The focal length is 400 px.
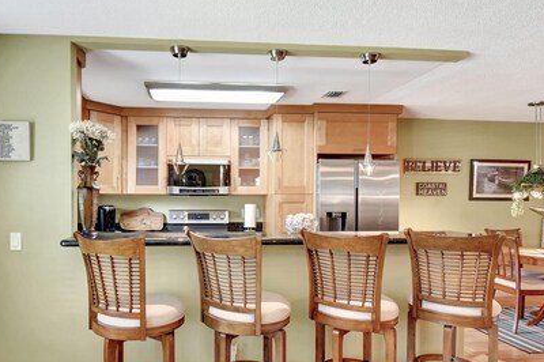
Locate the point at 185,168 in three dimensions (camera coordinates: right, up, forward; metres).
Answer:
(-1.05, 0.15, 4.66)

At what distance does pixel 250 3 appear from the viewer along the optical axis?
7.09 ft

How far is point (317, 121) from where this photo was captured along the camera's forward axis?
467 centimetres

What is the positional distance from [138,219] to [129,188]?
1.61ft

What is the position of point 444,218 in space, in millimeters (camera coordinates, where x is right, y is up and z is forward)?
(2301, -533, 5735)

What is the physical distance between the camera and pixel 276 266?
264 centimetres

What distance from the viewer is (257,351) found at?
2595 mm

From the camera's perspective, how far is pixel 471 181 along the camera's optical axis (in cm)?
583

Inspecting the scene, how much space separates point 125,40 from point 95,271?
1.52 m

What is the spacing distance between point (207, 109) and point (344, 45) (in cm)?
234

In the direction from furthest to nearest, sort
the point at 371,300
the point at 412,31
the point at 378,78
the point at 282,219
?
the point at 282,219, the point at 378,78, the point at 412,31, the point at 371,300

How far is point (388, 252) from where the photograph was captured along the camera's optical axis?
276 centimetres

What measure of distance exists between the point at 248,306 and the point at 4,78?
205 cm

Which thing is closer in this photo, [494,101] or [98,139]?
[98,139]

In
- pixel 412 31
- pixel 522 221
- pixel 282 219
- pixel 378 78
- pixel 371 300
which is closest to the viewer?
pixel 371 300

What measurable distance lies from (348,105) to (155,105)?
7.28 ft

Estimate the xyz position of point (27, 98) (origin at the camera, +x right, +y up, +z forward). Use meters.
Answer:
(-1.54, 0.52, 2.37)

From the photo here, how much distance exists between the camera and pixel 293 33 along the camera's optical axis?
2575 millimetres

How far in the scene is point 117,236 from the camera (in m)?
2.37

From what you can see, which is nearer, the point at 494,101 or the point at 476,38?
the point at 476,38

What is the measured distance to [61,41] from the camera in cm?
244

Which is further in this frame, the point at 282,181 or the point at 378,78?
the point at 282,181

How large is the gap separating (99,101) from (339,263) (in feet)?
10.8
